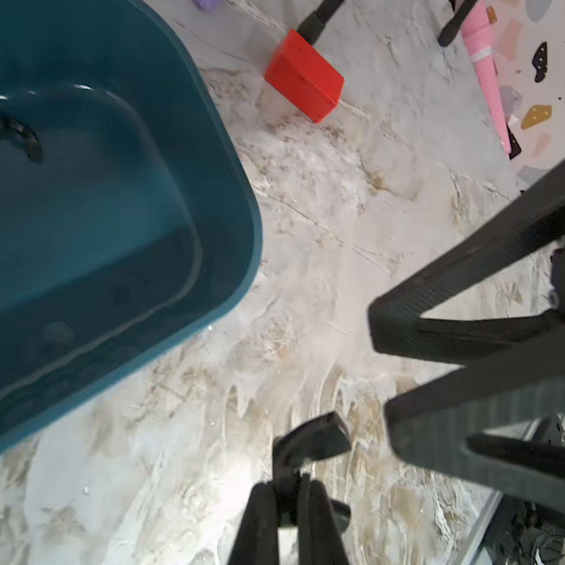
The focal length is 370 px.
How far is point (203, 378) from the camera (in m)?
0.236
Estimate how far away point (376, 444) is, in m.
0.307
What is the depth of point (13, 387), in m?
0.181
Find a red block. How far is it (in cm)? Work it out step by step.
Position in the image: (299, 71)
Endpoints: (275, 51), (337, 104)
Apparent size = sqrt((337 - 275)^2 + (104 - 51)^2) = 82 px
True size ≈ 5.9 cm
Distance from the camera = focal length * true size / apparent size = 370 * 5.9 / 82 = 26.6 cm
